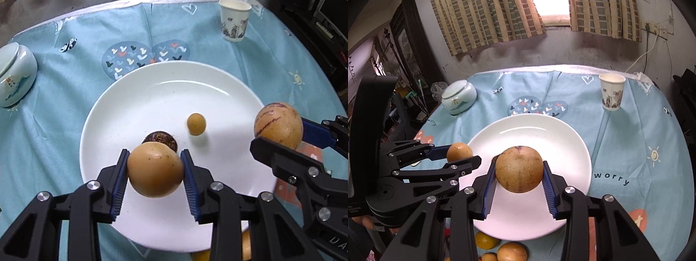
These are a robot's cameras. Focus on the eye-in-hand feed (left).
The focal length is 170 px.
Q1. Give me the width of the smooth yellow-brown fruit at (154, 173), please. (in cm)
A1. 3.4 centimetres or so.

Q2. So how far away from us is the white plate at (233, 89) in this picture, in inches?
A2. The camera is 9.4 inches from the white plate at (233, 89).

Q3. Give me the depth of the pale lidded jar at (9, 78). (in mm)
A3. About 223 millimetres from the camera.

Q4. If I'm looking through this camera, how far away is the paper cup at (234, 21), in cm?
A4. The paper cup at (234, 21) sits about 28.7 centimetres away.

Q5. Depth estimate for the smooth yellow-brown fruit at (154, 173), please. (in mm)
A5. 92 millimetres or so.

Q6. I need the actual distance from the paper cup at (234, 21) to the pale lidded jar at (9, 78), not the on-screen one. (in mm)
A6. Close to 444 millimetres.

